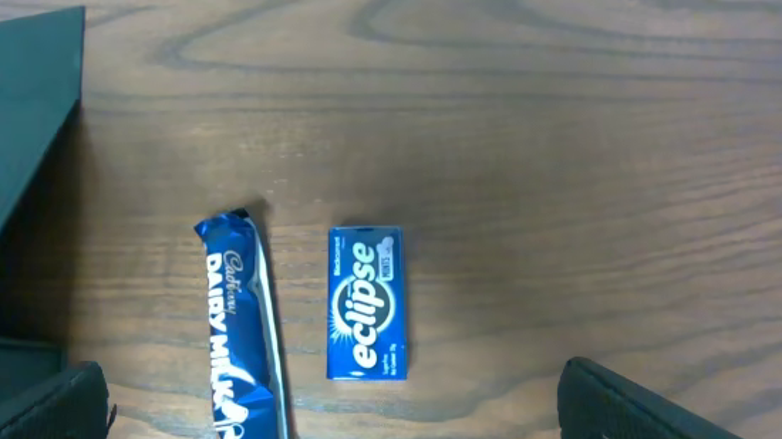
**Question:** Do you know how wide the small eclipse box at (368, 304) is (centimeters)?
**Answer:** 4 cm

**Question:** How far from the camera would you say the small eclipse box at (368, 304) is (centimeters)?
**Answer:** 23 cm

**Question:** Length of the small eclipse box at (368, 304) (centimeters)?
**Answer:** 8 cm

